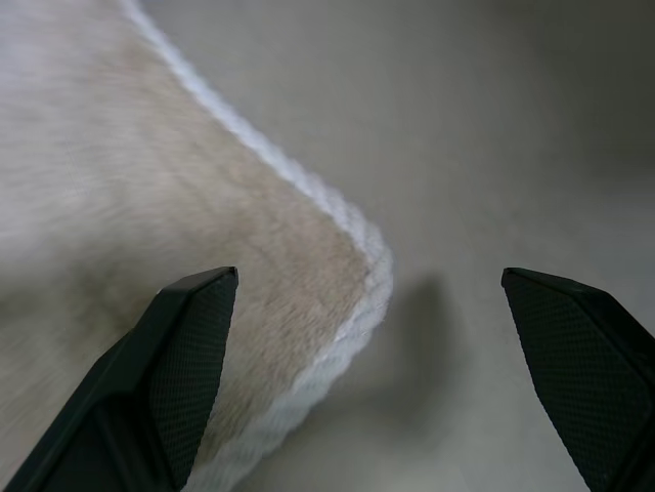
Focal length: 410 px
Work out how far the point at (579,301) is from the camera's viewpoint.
2.9 inches from the camera.
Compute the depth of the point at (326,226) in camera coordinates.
5.1 inches, roughly.
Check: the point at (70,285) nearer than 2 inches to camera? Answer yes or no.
no
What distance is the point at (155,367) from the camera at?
Roughly 2.4 inches from the viewpoint.
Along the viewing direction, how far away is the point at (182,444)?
Its depth is about 2.7 inches.
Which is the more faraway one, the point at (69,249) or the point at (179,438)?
Farther: the point at (69,249)
